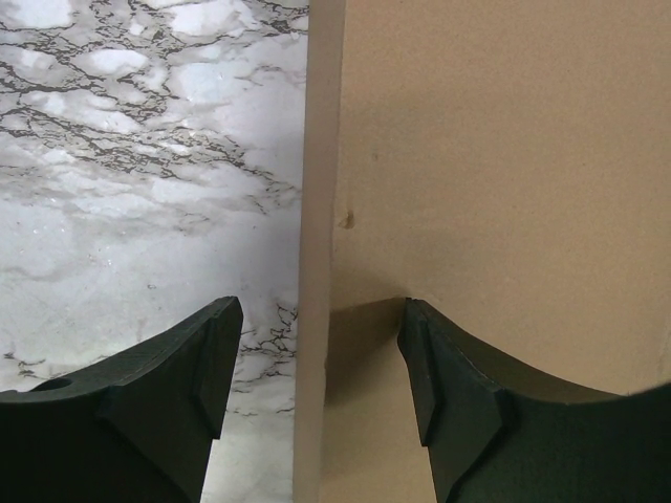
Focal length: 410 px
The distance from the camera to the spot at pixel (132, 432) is 71 millimetres.
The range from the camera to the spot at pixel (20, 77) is 157 millimetres.
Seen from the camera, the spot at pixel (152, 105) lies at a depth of 170 millimetres.
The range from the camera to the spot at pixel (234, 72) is 175 millimetres.
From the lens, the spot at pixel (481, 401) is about 70 millimetres away.
